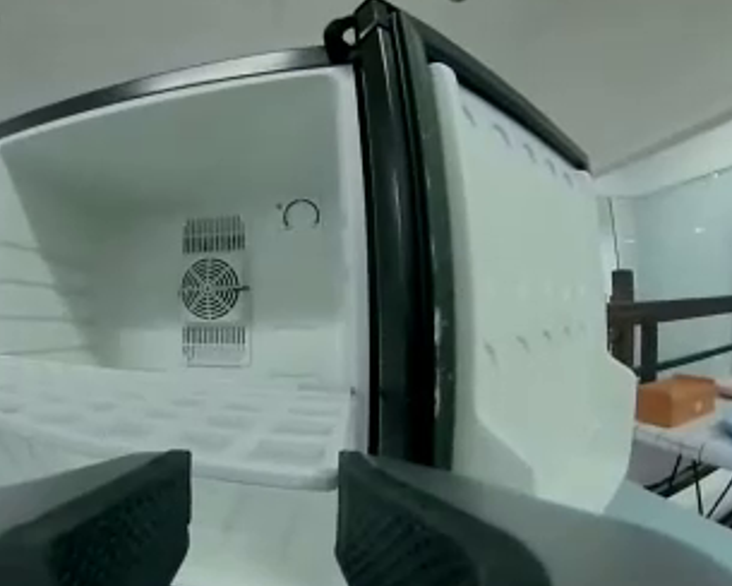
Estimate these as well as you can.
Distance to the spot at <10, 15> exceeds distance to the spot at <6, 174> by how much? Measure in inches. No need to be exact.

42

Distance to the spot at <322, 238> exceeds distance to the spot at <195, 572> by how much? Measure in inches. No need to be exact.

8

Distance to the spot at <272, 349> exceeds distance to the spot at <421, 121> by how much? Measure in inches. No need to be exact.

9

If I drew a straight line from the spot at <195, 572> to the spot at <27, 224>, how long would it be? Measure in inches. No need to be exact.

15

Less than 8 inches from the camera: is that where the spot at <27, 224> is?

No

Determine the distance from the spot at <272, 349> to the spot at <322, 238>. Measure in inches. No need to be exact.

6

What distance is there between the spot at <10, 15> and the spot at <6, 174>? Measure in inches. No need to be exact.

114

